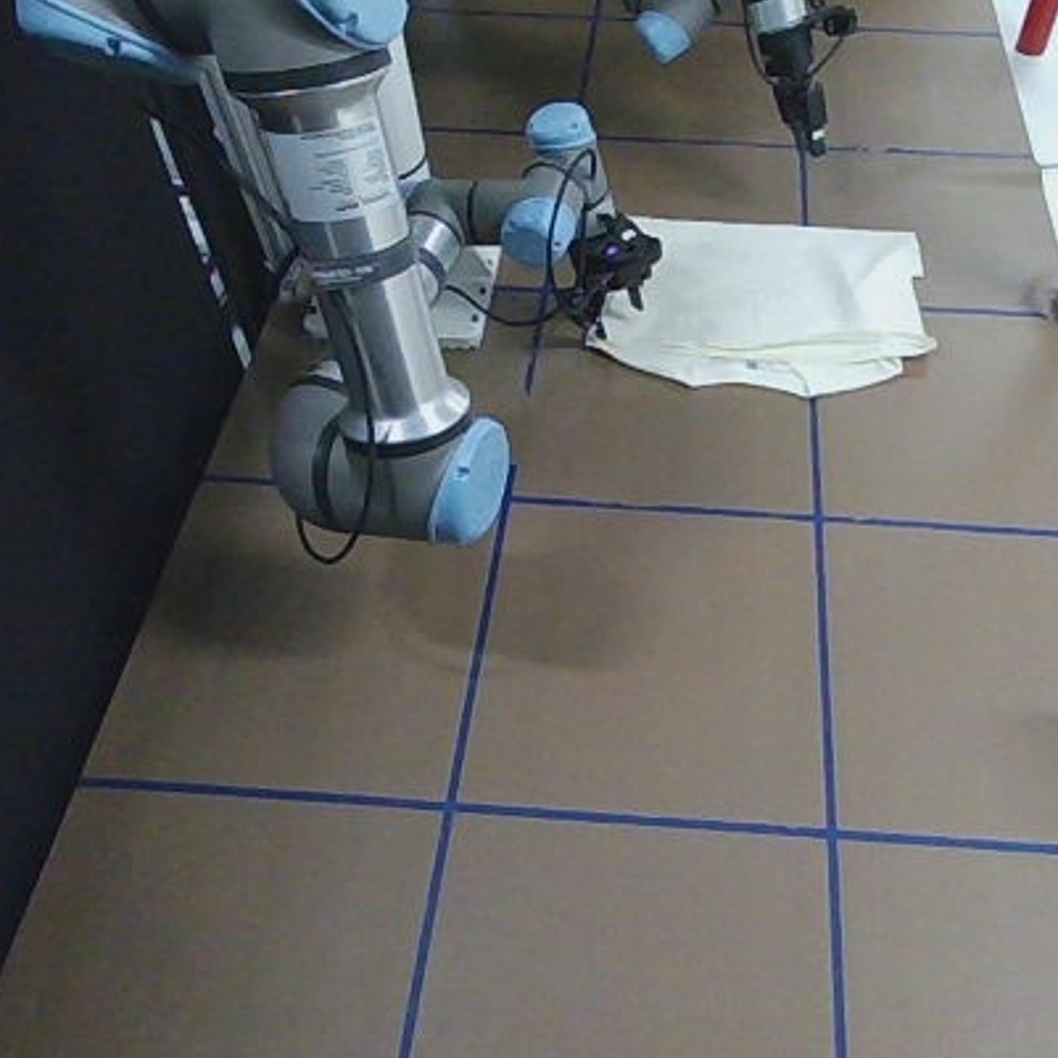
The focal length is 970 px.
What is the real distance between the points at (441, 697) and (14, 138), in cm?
68.5
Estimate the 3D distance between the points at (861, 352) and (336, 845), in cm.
94.1
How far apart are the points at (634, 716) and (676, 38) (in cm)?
98.8
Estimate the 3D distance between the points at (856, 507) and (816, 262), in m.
0.460
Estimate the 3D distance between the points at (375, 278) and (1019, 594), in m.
0.829
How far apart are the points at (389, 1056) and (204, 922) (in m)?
0.228
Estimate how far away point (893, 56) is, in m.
1.862
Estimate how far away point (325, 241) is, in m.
0.721
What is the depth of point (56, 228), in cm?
98.8
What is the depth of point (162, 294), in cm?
120.2
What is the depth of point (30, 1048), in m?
0.890
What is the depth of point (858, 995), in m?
0.914
